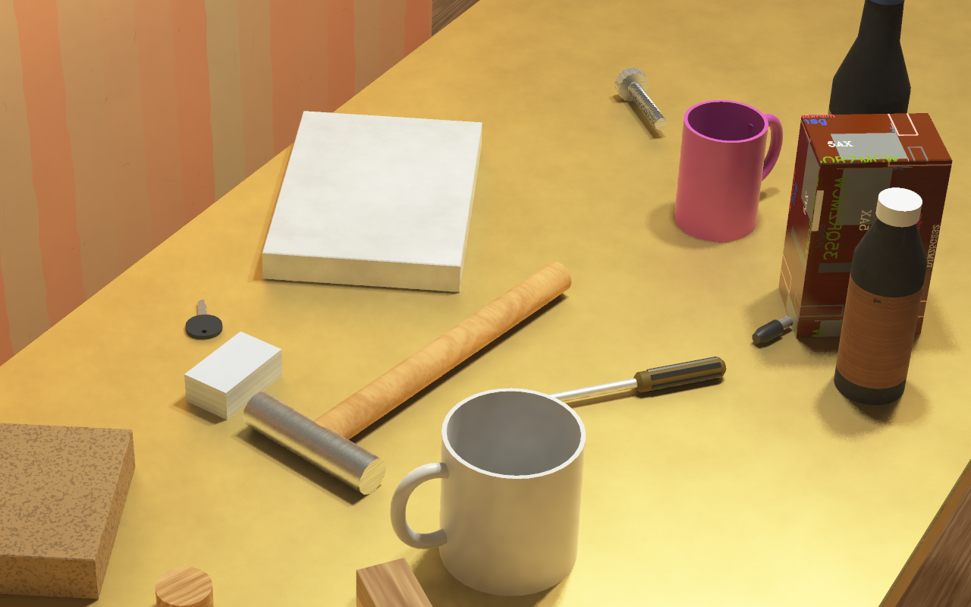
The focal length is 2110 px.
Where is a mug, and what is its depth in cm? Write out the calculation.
Position in the image: (724, 168)
Opposite edges: (722, 241), (735, 101)
Apparent span = sqrt((735 - 722)**2 + (241 - 101)**2) = 141 px
True span ~ 11.3 cm
Distance = focal length * true span / apparent span = 2110 * 11.3 / 141 = 169.1 cm
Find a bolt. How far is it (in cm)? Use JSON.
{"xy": [636, 91], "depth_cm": 185.3}
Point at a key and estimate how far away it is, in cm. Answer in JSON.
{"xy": [203, 324], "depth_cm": 157.7}
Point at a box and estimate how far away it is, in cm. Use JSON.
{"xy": [848, 202], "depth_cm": 152.4}
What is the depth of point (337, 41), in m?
2.28
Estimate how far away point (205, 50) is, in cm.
206.2
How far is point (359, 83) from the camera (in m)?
2.35
